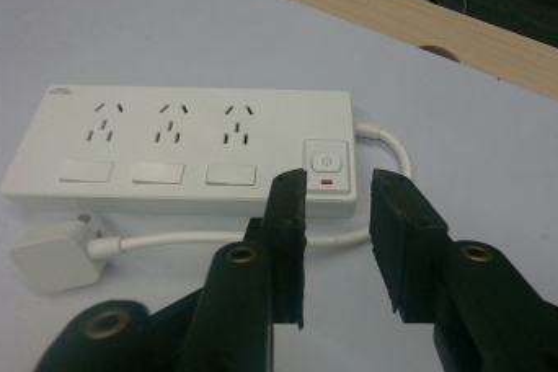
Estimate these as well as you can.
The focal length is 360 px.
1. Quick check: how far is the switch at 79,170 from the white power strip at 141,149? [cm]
Approx. 3.8 centimetres
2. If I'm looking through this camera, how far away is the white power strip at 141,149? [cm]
Approx. 22.4 centimetres
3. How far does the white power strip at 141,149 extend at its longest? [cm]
Approx. 21.3 centimetres
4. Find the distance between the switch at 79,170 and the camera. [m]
Approx. 0.216 metres
